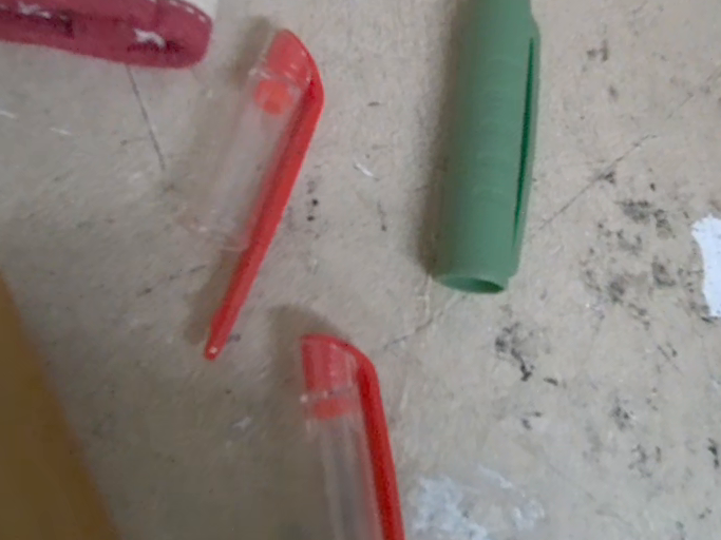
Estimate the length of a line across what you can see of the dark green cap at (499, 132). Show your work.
True size ≈ 1.5 cm
Edges: (449, 128), (532, 136)
Size in pixels = sqrt((532 - 449)^2 + (136 - 128)^2) = 83 px
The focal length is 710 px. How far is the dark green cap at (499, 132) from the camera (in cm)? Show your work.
Distance from the camera = focal length * true size / size in pixels = 710 * 1.5 / 83 = 12.8 cm
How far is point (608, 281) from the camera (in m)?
0.143
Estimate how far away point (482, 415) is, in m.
0.126
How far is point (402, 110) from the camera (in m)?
0.134
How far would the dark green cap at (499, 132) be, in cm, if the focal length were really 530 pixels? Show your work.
Distance from the camera = focal length * true size / size in pixels = 530 * 1.5 / 83 = 9.6 cm
